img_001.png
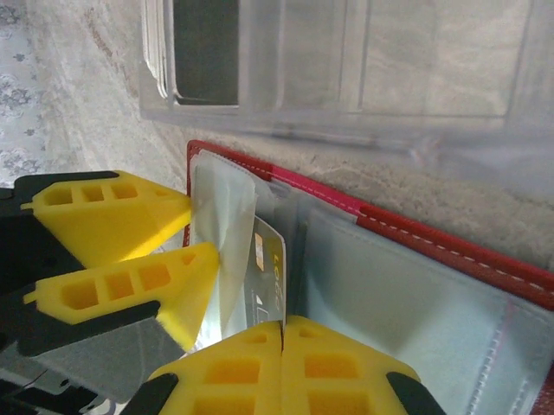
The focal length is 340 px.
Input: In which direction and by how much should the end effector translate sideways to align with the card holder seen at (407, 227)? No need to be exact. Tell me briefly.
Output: 0.03 m right or so.
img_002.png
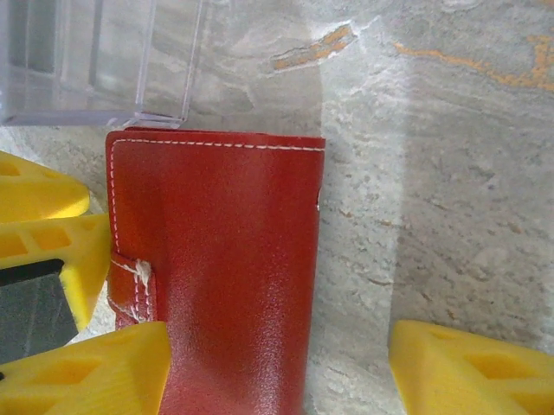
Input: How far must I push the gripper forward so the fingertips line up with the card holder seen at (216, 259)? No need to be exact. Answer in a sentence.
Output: The card holder seen at (216, 259) is 0.01 m ahead.
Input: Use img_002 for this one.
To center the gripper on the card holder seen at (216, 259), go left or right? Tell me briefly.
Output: Easy: left.
